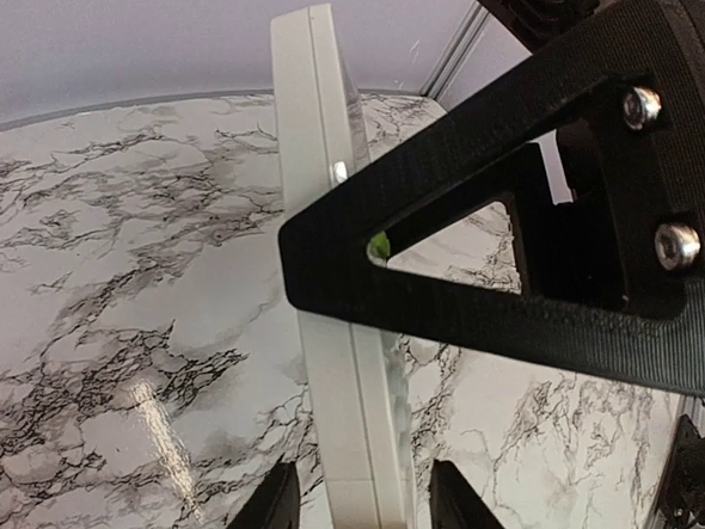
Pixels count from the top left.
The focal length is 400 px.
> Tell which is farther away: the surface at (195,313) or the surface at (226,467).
The surface at (195,313).
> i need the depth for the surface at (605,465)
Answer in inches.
About 13.1 inches.
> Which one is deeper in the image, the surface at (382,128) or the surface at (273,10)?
The surface at (382,128).
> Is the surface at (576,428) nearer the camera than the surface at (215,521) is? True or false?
False.
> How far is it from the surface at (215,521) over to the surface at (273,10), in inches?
About 21.0 inches.
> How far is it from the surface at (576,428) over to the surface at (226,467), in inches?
About 13.4 inches.
